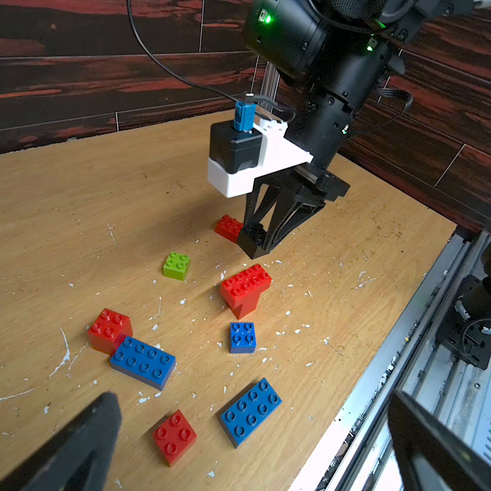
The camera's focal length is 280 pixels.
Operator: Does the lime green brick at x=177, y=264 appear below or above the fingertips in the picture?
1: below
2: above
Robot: 2
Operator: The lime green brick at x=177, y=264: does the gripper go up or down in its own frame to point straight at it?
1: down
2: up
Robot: 1
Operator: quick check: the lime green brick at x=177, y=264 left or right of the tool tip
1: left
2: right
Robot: 1
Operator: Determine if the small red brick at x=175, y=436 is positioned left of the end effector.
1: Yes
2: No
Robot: 1
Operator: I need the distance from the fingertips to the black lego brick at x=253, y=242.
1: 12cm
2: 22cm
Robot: 2
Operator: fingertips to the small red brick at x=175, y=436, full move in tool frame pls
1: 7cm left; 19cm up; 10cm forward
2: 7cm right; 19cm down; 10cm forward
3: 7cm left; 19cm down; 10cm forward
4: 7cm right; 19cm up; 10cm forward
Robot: 3
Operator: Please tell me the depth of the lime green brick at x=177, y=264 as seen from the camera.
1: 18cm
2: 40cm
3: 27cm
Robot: 2
